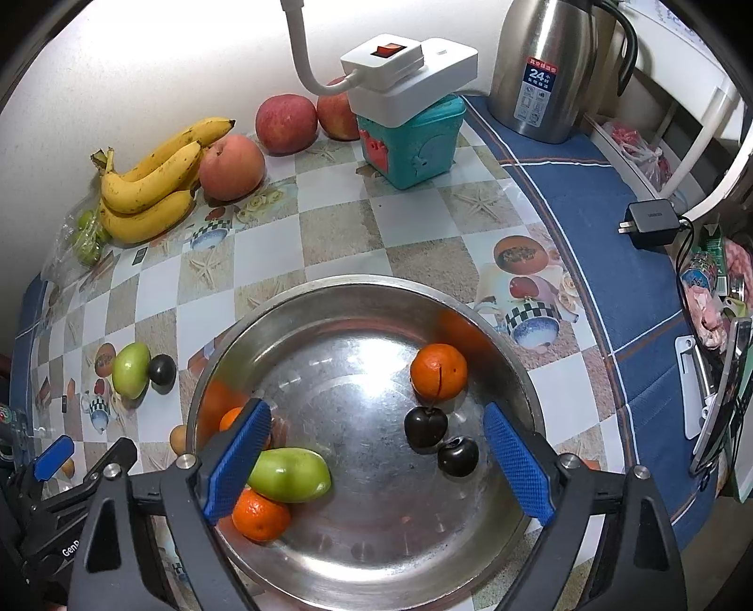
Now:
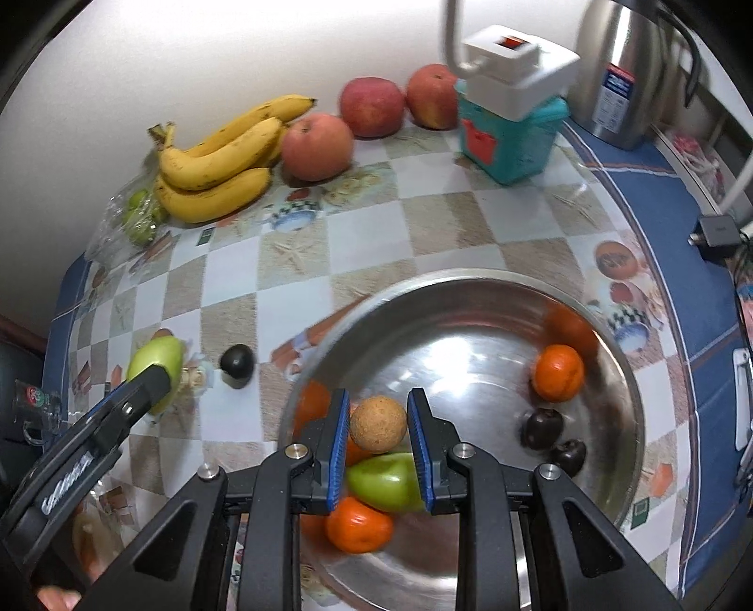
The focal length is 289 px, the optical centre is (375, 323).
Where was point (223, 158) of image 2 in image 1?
[151, 183]
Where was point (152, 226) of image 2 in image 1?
[96, 247]
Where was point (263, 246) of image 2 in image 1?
[183, 265]
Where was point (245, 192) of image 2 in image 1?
[170, 214]
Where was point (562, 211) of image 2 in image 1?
[461, 210]
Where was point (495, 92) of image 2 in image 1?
[372, 102]
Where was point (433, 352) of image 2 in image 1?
[319, 354]
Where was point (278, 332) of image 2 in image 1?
[193, 342]
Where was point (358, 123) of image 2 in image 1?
[270, 141]
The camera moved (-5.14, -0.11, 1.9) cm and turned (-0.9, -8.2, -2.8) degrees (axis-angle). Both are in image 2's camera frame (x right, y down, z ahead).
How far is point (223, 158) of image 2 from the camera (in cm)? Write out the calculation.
Match in image 1: (151, 183)
Lens distortion: too large to triangulate
Estimated depth ≈ 22.9 cm
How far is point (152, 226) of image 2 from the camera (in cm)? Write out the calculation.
Match in image 1: (96, 247)
Lens distortion: too large to triangulate
Estimated depth ≈ 28.8 cm
